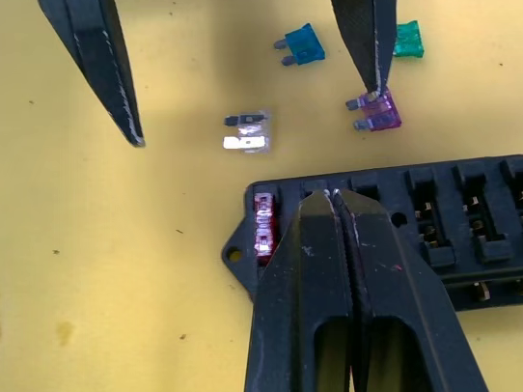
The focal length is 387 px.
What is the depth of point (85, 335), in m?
0.123
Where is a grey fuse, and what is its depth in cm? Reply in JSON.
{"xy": [246, 131], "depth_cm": 15.1}
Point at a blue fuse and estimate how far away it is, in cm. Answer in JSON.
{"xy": [303, 44], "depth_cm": 16.6}
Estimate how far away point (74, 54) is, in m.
0.098
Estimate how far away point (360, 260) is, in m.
0.067
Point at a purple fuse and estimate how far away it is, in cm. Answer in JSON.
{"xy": [378, 112], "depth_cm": 15.4}
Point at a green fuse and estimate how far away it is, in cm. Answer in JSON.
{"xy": [408, 40], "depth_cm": 16.9}
